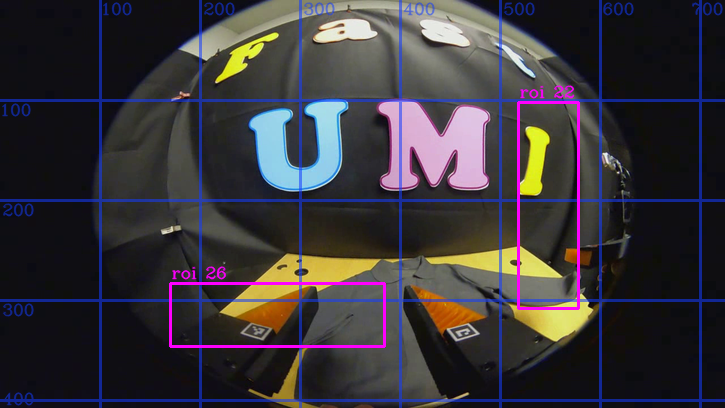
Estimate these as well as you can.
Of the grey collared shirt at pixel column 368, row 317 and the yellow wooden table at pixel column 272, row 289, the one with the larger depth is the yellow wooden table.
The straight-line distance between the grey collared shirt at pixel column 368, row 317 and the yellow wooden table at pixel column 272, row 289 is 12.9 inches.
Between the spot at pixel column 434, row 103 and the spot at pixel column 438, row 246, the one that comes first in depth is the spot at pixel column 434, row 103.
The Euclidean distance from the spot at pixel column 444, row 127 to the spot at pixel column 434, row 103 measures 3.5 inches.
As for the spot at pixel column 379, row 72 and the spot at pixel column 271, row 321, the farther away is the spot at pixel column 379, row 72.
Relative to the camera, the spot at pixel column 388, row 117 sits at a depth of 16.7 inches.
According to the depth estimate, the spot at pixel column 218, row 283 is 21.9 inches from the camera.
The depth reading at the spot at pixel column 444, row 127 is 16.6 inches.
